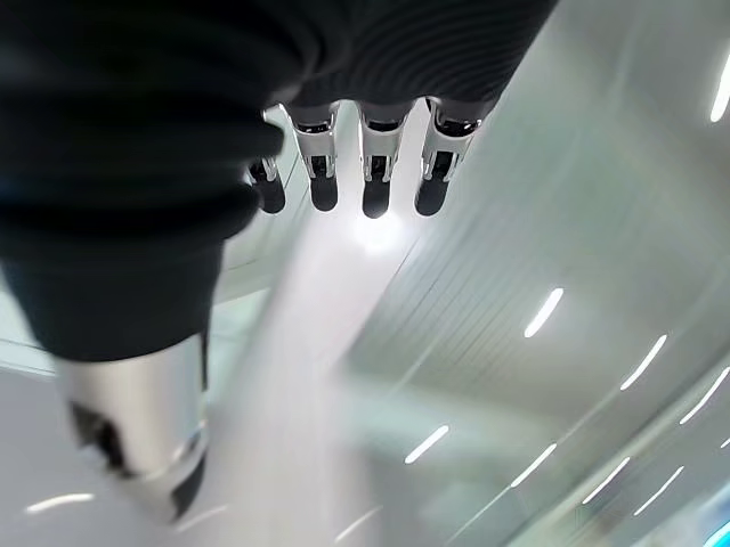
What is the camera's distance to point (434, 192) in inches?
6.57

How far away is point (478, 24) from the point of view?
68 mm

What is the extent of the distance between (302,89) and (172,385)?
7.0 cm

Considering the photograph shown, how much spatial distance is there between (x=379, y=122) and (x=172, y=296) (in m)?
0.109

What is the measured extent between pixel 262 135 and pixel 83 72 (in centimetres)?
2.6

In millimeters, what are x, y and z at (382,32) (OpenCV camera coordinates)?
(6, -48, 67)

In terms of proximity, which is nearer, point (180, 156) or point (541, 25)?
point (180, 156)

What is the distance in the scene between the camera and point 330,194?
0.656ft

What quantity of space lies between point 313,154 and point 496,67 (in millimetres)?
96

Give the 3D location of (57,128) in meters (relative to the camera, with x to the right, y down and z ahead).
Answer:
(-0.035, -0.019, 0.043)

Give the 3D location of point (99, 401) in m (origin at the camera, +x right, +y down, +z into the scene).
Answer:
(-0.045, 0.020, 0.066)

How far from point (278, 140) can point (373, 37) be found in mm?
26

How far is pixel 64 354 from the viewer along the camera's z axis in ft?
0.197

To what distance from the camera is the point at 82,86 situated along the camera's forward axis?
4.3 centimetres

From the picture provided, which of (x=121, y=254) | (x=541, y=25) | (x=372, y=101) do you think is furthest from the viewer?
(x=372, y=101)

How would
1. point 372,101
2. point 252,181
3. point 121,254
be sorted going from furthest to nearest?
point 252,181 > point 372,101 > point 121,254

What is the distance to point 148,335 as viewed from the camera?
62mm

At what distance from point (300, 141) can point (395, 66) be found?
85 mm

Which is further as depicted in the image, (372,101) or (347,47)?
(372,101)

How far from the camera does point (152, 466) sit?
0.081 meters

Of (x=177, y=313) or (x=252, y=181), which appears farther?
(x=252, y=181)

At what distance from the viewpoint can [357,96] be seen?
8.8 cm

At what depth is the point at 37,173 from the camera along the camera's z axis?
0.147 ft
